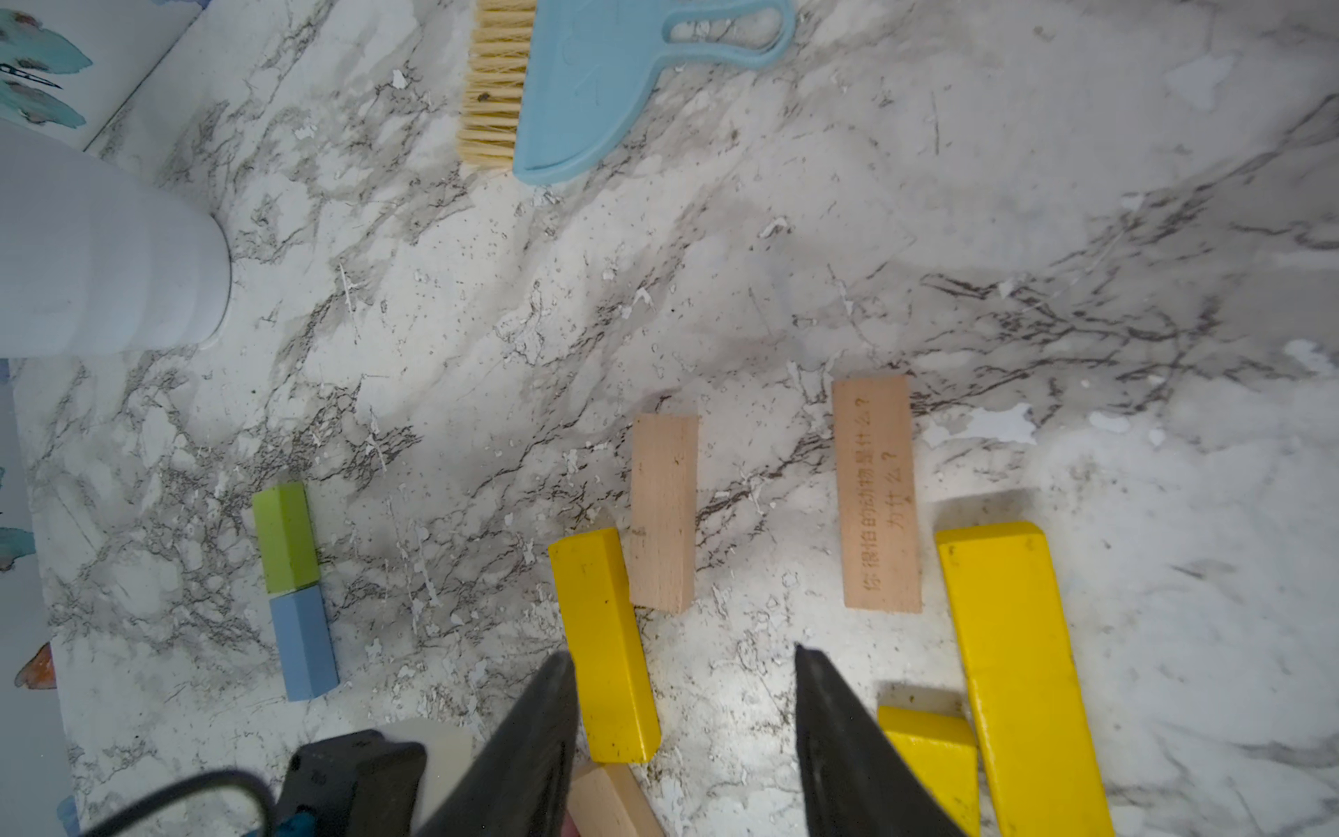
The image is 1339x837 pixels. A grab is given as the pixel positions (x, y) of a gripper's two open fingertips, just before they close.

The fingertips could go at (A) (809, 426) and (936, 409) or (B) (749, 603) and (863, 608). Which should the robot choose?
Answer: A

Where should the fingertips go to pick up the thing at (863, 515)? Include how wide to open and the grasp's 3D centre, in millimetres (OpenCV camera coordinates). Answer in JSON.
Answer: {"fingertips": [[807, 490], [946, 489]], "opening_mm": 47, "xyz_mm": [74, 25, 172]}

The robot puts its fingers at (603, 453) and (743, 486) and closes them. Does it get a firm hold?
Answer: Yes

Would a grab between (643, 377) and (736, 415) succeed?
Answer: No

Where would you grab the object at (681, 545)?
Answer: [[619, 501], [719, 513]]

